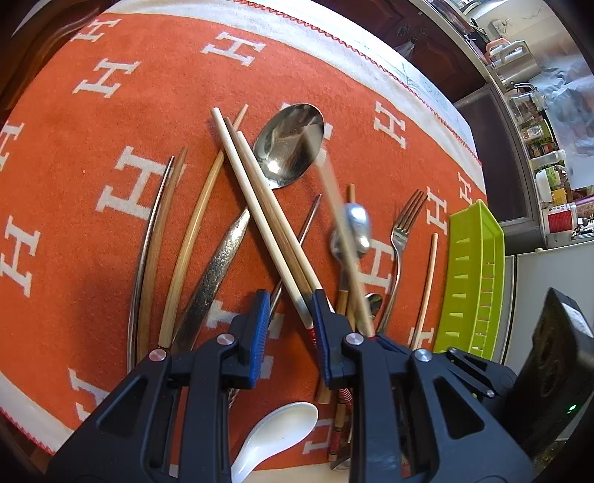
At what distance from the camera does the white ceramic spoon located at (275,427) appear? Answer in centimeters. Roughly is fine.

Maybe 11 cm.

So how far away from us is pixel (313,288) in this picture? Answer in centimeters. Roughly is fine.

That's 13 cm.

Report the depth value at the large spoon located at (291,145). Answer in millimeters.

I'd say 139 mm.

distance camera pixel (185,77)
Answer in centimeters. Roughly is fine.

Close to 13 cm.

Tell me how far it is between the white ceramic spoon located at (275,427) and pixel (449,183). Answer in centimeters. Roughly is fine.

approx 33 cm

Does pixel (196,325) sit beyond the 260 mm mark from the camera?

No

